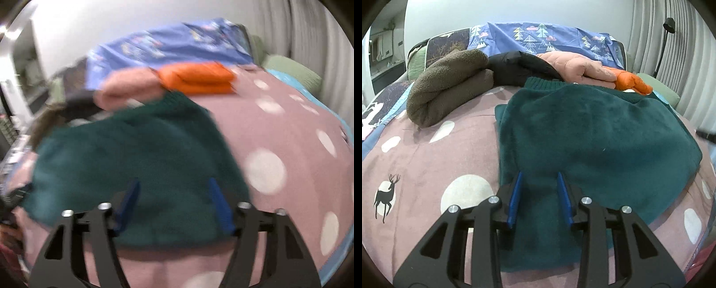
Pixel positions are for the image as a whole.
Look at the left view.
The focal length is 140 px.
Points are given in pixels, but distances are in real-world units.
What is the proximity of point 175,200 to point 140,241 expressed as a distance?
0.200 feet

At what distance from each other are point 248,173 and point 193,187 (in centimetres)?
9.2

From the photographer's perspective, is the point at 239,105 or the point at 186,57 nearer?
the point at 239,105

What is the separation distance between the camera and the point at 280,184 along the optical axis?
0.155 metres

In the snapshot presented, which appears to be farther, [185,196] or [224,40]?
[224,40]

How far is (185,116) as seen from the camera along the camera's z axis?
21.5 cm

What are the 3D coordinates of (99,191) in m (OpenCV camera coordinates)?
(-0.092, 0.057, 0.138)

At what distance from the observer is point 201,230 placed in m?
0.116

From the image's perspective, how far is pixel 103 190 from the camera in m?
0.140

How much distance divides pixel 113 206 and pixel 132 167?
0.098 m

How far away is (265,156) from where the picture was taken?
0.637ft

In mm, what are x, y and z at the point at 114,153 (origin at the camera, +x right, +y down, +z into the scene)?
(-84, 13, 173)

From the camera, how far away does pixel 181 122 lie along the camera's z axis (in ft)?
0.693

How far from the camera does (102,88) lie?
351 millimetres

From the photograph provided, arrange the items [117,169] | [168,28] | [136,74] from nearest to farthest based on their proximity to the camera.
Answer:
[117,169]
[136,74]
[168,28]

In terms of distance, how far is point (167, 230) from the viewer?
0.388 feet

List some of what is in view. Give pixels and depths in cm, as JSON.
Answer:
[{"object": "bedspread", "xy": [288, 137], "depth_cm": 20.2}, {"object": "sweater", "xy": [137, 159], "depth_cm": 17.1}]

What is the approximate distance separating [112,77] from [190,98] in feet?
0.854
